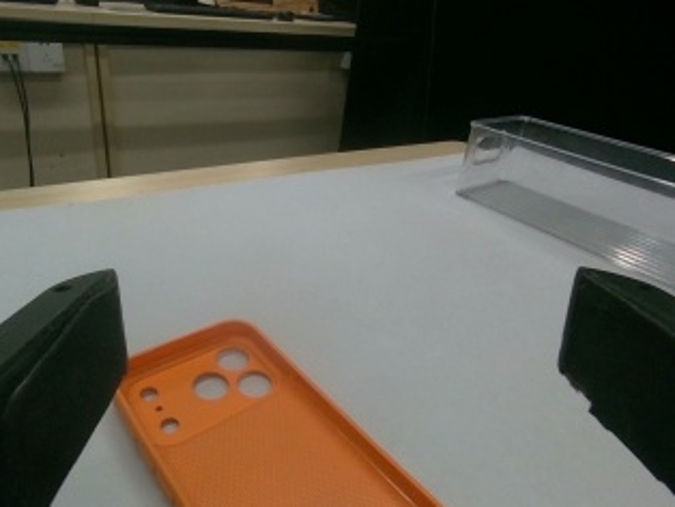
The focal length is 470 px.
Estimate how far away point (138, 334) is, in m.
0.25
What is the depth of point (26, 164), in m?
1.32
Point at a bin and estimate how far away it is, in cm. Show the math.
Location: (613, 183)
Edge pixels: (596, 255), (647, 148)
Size in pixels = sqrt((647 - 596)^2 + (255 - 148)^2) = 119 px
True size: about 10.4 cm
Distance = focal length * true size / size in pixels = 470 * 10.4 / 119 = 41.1 cm
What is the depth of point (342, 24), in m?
1.39
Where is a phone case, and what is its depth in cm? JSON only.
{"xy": [269, 441], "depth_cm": 19.4}
